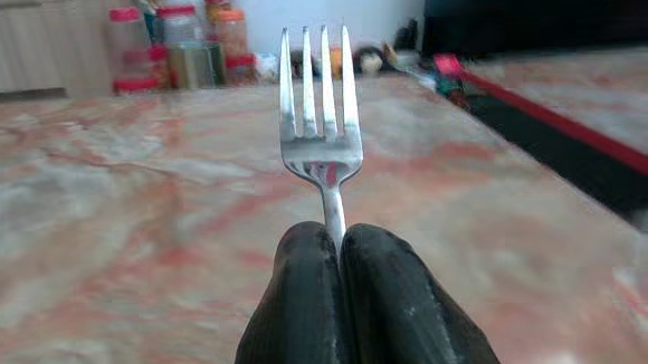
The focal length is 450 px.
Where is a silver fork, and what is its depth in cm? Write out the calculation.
Location: (326, 160)
Opposite edges: (280, 146), (360, 138)
Apparent span = √((360 - 280)² + (146 - 138)²) = 80 px
Actual span ≈ 2.3 cm
Distance from the camera = focal length · actual span / apparent span = 450 · 2.3 / 80 = 12.9 cm
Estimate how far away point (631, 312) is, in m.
0.26
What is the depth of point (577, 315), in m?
0.26
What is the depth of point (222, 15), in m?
1.21
